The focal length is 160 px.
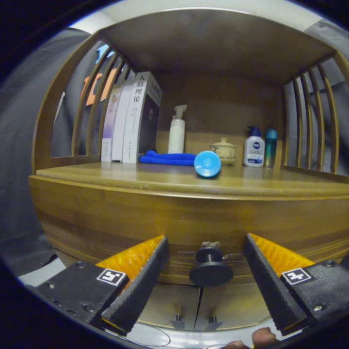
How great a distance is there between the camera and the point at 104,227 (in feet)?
0.478

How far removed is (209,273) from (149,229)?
0.230ft

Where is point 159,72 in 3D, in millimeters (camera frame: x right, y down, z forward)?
(-78, -414, 439)

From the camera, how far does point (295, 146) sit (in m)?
0.349

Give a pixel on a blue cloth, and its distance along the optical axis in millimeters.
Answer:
[167,158], 341 millimeters

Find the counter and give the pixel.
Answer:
(163,177)

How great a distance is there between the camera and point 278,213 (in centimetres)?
11.4

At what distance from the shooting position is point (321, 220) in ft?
0.345

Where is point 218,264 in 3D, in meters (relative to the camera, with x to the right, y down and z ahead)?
(0.028, 0.075, 0.091)

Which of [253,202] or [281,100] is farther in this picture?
[281,100]

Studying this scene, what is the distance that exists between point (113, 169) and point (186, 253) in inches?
6.42

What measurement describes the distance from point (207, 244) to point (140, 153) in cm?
29.5

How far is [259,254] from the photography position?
8.8cm

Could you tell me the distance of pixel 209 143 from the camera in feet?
1.520

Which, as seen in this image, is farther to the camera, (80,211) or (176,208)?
(80,211)

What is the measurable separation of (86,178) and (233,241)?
0.167 metres

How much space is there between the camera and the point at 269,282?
0.181 feet

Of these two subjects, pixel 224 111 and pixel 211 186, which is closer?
pixel 211 186

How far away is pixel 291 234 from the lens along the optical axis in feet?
0.373

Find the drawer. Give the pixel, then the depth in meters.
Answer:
(202, 225), 0.127 meters
